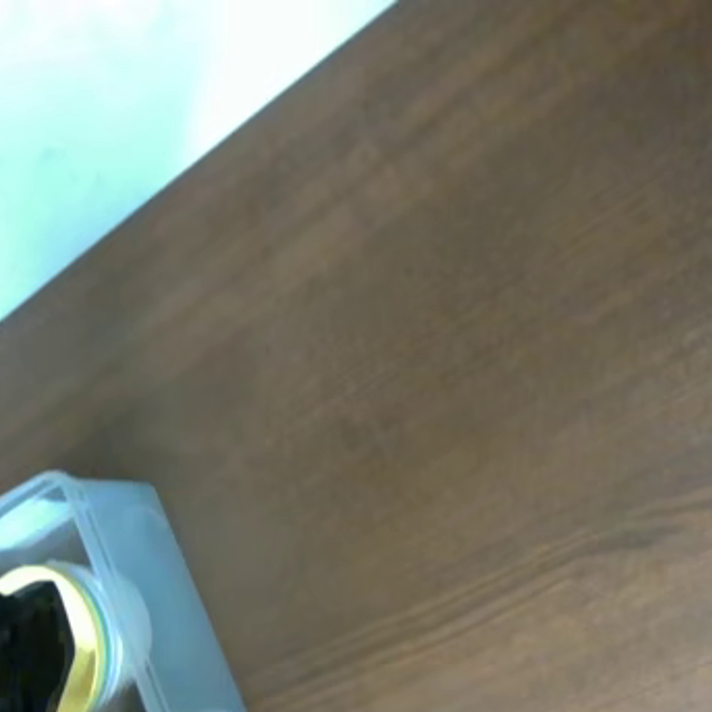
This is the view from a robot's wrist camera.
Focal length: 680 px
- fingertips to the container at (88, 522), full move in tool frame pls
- 8.0 in to the left, 8.0 in down, 11.4 in forward
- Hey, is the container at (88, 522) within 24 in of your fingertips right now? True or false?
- true
